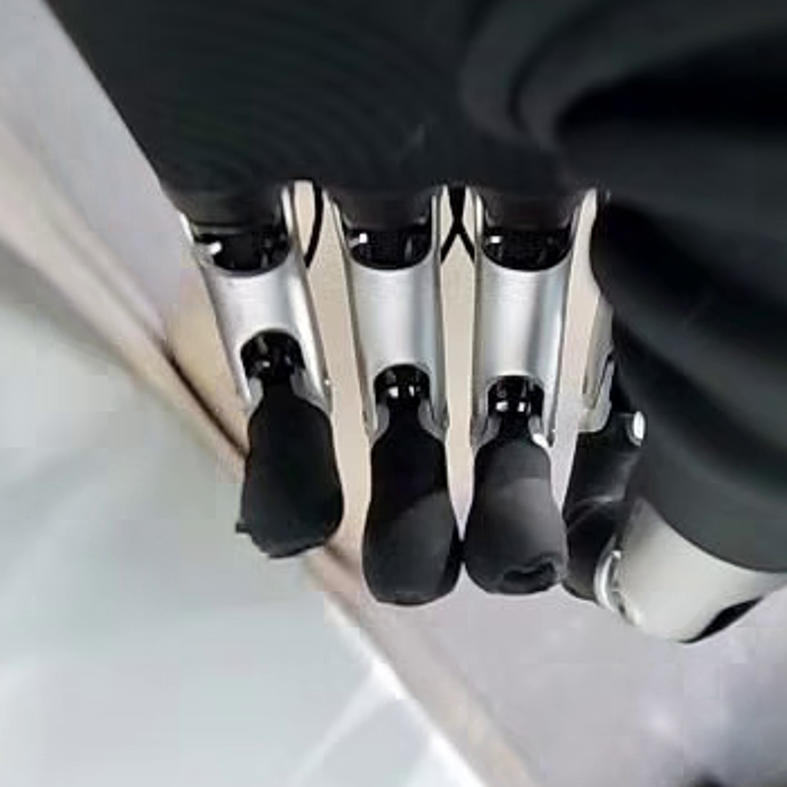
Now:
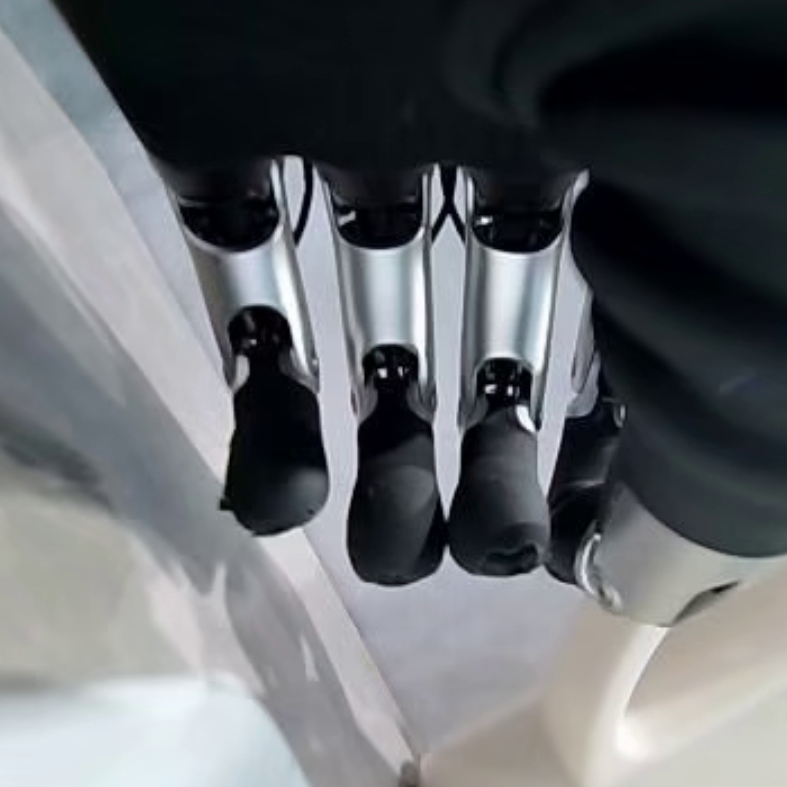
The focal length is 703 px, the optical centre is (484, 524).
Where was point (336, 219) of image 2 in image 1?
on the gripper
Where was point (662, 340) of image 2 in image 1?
on the gripper
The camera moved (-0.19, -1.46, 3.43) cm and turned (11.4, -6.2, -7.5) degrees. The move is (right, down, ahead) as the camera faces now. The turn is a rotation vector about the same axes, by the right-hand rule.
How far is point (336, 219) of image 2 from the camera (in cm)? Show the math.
Match in image 1: it moves with the camera, so can't triangulate
Estimated depth ≈ 12.2 cm
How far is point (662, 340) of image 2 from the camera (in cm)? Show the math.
Match in image 1: it moves with the camera, so can't triangulate
Estimated depth ≈ 6.4 cm
